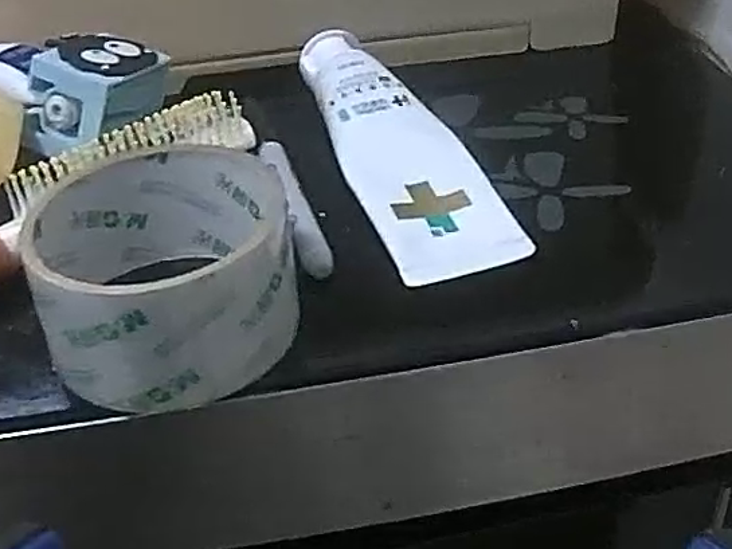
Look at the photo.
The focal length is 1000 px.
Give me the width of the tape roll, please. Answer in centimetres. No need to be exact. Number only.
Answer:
8
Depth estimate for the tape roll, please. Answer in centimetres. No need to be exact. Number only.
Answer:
28
